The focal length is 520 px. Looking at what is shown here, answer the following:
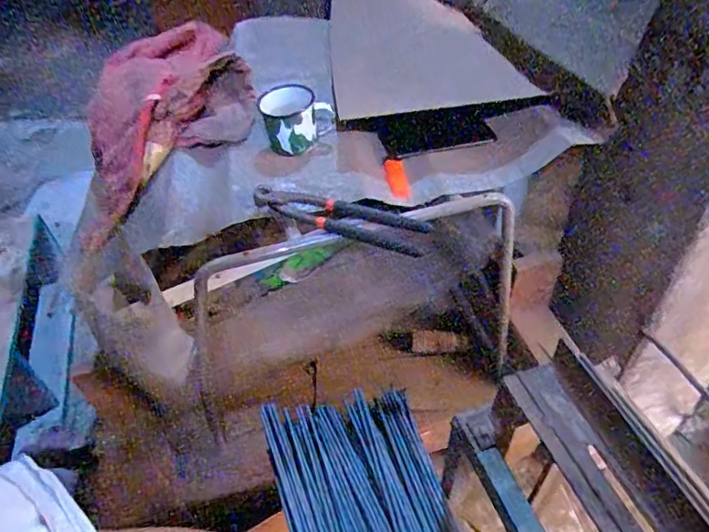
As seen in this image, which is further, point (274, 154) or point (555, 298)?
point (555, 298)

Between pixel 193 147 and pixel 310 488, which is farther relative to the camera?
pixel 193 147

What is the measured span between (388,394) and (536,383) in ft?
0.860

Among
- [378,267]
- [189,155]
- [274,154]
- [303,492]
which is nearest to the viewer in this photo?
[303,492]

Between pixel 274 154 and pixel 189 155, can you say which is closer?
pixel 274 154

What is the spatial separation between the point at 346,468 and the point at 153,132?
0.598m

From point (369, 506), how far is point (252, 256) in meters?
0.332

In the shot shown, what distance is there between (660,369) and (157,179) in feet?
3.049

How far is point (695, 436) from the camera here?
3.993 ft

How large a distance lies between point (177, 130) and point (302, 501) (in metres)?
0.583

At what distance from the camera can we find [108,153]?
0.862 m

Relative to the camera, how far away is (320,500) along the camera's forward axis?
621 mm

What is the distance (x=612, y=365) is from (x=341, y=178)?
0.385m

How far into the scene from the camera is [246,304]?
1070 millimetres

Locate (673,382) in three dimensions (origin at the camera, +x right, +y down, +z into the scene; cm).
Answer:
(60.1, 21.8, 97.3)

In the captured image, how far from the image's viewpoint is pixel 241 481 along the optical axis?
86.8 centimetres

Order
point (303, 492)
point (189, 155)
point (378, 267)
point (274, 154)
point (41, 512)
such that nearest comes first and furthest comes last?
point (41, 512), point (303, 492), point (274, 154), point (189, 155), point (378, 267)

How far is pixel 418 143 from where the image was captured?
0.720m

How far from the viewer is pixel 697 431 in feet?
3.990

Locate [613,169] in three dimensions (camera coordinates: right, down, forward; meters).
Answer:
(0.371, -0.138, 0.740)

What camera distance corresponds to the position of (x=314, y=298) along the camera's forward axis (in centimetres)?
105.3

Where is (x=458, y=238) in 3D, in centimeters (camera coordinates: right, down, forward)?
(18.6, -4.9, 92.0)

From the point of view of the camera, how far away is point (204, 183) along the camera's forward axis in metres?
0.785
